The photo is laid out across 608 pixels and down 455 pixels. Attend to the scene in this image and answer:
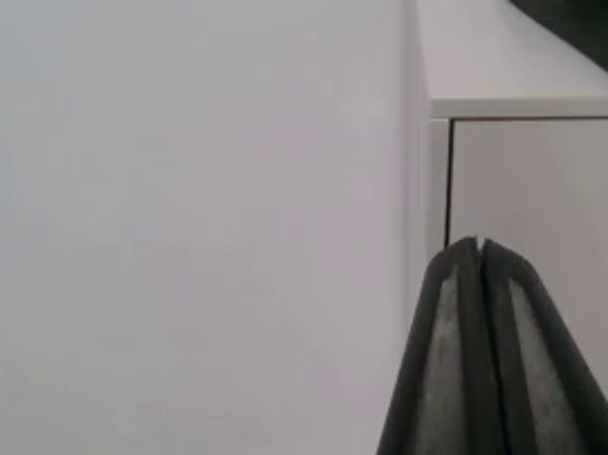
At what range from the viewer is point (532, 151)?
35.2cm

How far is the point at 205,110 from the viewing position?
2.244 ft

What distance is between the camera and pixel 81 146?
71.2 centimetres

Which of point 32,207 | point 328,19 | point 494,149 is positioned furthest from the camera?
point 32,207

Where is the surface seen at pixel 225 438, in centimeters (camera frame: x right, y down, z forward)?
(-9.9, 26.9, 93.9)

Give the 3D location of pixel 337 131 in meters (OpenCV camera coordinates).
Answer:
(0.032, -0.087, 0.683)

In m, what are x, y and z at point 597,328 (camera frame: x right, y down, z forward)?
(0.176, 0.060, 0.419)

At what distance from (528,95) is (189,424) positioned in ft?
2.317

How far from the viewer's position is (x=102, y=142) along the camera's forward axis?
70.8 cm

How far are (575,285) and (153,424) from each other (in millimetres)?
660

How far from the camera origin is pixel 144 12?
640mm

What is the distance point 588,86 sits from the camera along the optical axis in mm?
343

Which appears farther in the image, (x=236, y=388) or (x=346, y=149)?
(x=236, y=388)

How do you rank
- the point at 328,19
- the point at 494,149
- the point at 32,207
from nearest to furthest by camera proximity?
1. the point at 494,149
2. the point at 328,19
3. the point at 32,207

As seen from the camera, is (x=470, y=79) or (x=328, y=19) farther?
(x=328, y=19)

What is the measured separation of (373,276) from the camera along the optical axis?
2.523 feet

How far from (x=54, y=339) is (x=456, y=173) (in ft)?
2.028

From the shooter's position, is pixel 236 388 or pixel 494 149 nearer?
pixel 494 149

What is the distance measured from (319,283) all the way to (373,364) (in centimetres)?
13.3

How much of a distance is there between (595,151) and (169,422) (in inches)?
27.98

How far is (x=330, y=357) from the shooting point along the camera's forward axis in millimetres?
840

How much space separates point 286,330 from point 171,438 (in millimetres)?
243

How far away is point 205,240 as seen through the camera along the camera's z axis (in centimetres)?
76.2
